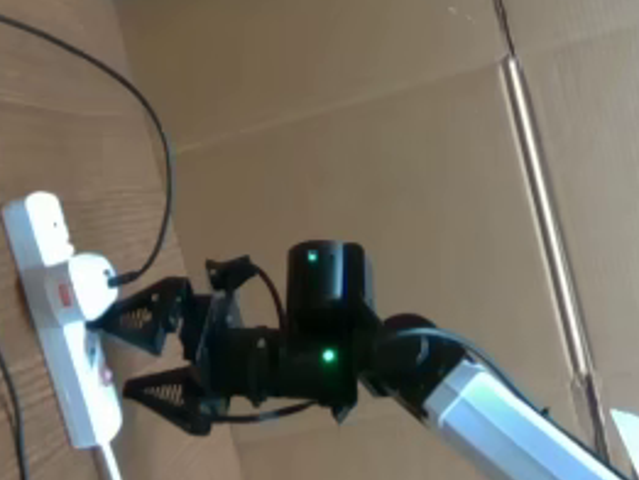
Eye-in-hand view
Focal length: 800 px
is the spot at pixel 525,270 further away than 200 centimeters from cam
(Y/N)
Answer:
N
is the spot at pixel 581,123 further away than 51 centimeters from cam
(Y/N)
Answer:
Y
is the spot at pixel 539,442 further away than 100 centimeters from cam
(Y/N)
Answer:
N
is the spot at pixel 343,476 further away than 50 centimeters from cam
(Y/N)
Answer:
Y
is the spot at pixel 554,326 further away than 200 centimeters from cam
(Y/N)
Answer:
N
